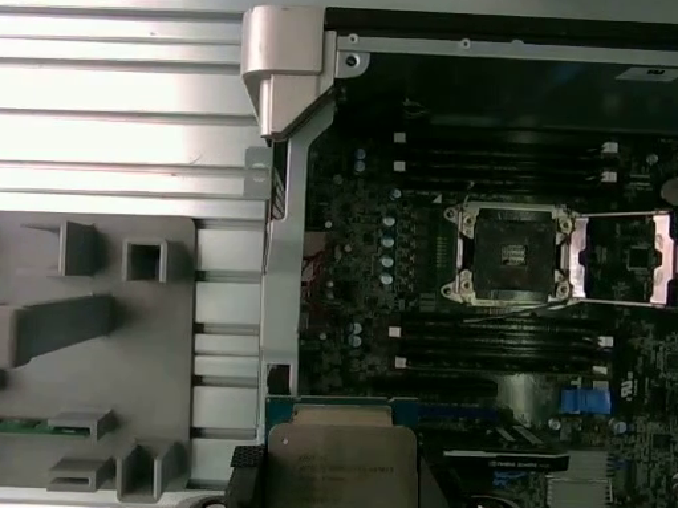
Query: distance camera the point at 393,248
Roughly is fine. Tell me briefly.
Result: 38 cm.
Query: Tell me how far into the scene the point at 524,268 sits, measured from the camera. Roughly is fine. Tell me briefly.
Result: The point at 524,268 sits about 38 cm away.
Query: what depth is the point at 486,247 at
Roughly is fine. Tell me briefly.
Result: I'd say 38 cm.
Query: How far away from the viewer does the point at 104,116 sit? Roughly is fine. Tell me briefly.
Result: It's about 40 cm away.
Query: How far from the camera would you say the point at 487,373 is? Roughly is fine. Tell me briefly.
Result: 38 cm or so.
